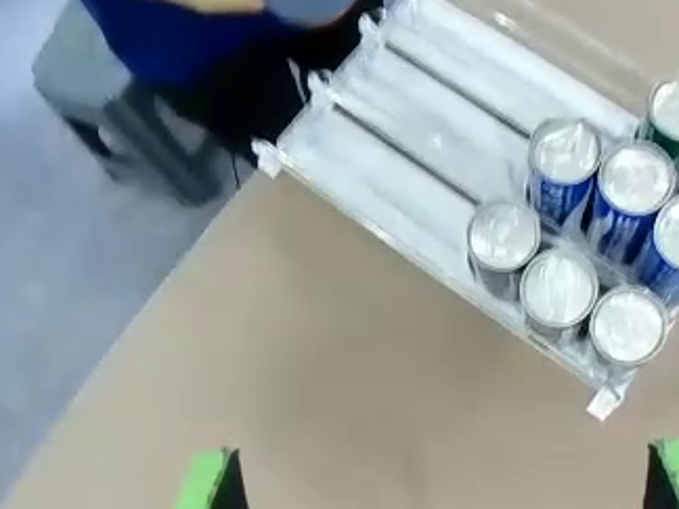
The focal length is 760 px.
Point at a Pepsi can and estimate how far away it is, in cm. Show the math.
Pixel: (638, 174)
Edge pixels: (596, 182), (654, 215)
Span in pixels = √((654 − 596)² + (215 − 182)²) = 67 px
Real span ≈ 4.5 cm
Distance from the camera = focal length × real span ÷ span in pixels = 760 × 4.5 ÷ 67 = 51.0 cm
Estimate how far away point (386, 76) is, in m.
0.692
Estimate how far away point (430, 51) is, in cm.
69.4
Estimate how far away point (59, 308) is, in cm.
160.5
